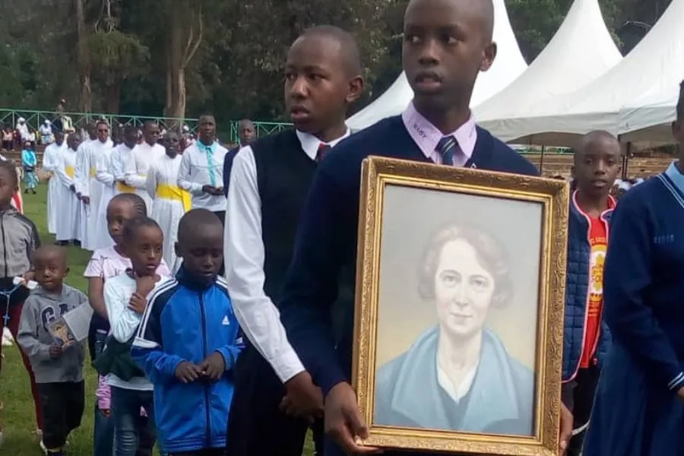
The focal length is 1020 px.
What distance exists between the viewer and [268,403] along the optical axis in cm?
333

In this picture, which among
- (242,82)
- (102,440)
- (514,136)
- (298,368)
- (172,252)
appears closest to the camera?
(298,368)

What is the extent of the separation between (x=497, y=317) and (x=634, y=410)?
150 cm

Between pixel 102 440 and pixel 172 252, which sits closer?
pixel 102 440

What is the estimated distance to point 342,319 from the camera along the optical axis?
2459 mm

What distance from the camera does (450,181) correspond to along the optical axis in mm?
2098

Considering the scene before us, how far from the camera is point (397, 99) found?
19.0 m

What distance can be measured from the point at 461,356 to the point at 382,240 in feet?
0.93

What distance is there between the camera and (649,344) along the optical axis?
326cm

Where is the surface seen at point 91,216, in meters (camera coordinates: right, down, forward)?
(-3.78, -0.18, 15.42)

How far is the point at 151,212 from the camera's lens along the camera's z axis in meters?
12.1

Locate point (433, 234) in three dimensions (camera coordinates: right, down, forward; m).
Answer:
(0.19, 0.01, 2.08)

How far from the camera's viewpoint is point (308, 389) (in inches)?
107

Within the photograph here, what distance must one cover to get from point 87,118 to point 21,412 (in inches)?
1271

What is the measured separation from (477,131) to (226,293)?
2191mm

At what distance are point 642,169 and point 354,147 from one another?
22.9 m

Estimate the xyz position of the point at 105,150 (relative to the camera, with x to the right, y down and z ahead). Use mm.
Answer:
(-3670, -1208, 15836)

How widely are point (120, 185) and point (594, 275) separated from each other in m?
9.60

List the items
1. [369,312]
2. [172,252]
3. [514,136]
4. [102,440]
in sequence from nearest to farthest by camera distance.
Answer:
[369,312]
[102,440]
[172,252]
[514,136]

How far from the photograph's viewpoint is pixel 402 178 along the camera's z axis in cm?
207

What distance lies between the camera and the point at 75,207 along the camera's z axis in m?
16.9

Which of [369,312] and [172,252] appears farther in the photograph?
[172,252]
